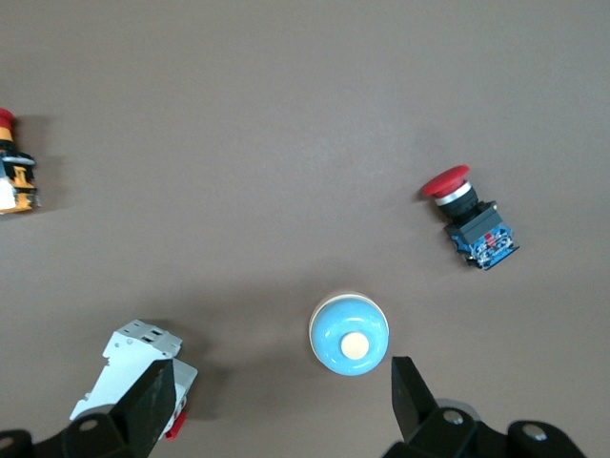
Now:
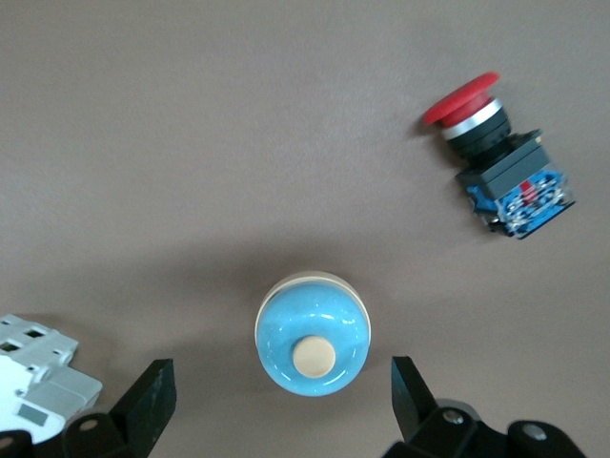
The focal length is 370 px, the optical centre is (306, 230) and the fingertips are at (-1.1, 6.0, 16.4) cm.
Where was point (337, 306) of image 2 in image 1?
[367, 314]
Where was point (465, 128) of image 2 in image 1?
[449, 199]
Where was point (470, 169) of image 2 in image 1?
[453, 224]
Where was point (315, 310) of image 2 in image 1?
[353, 316]
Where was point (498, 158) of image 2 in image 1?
[471, 218]
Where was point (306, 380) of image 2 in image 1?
[349, 361]
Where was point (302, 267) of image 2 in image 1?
[341, 288]
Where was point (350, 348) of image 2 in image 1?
[377, 340]
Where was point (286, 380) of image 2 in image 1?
[334, 363]
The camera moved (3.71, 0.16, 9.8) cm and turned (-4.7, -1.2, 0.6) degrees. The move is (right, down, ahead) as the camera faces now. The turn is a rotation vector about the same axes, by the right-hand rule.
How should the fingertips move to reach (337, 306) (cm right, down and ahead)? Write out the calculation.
Match in image 1: (367, 314)
Lens distortion: small
With the camera's turn undone = (367, 314) rotated by (4.7, 1.2, -0.6) degrees = (375, 282)
Shift in x = 375 - 337 = 38 px
Pixels from centre = 375 - 306 = 69 px
Depth = (focal length * move right - pixels from centre * move ahead) / shift = (370 * 3.71 - 69 * 9.8) / 38 = (1372.7 - 676.2) / 38 = 696.5 / 38 = 18.3 cm
Right of the camera = (x - centre x) * depth / focal length = (337 - 306) * 18.3 / 370 = 1.5 cm
Down from the camera = (y - centre y) * depth / focal length = (306 - 230) * 18.3 / 370 = 3.8 cm
Offset = (right, down, depth) - fingertips = (1.5, 3.8, 18.3) - (-1.1, 6.0, 16.4) = (2.6, -2.2, 1.9) cm
Would closing now pinch that exact spot? no
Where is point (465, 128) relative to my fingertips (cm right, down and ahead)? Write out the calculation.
Match in image 1: (449, 199)
Lens distortion: small
With the camera's turn undone = (449, 199) rotated by (4.7, 1.2, -0.6) degrees = (459, 166)
Shift in y = 166 - 128 = 38 px
Pixels from centre = 166 - 230 = -64 px
Depth = (focal length * move down - pixels from centre * move ahead) / shift = (370 * 0.16 - (-64) * 9.8) / 38 = (59.2 - (-627.2)) / 38 = 686.4 / 38 = 18.1 cm
Right of the camera = (x - centre x) * depth / focal length = (465 - 306) * 18.1 / 370 = 7.8 cm
Down from the camera = (y - centre y) * depth / focal length = (128 - 230) * 18.1 / 370 = -5.0 cm
Offset = (right, down, depth) - fingertips = (7.8, -5.0, 18.1) - (-1.1, 6.0, 16.4) = (8.9, -11.0, 1.7) cm
Would closing now pinch that exact spot? no
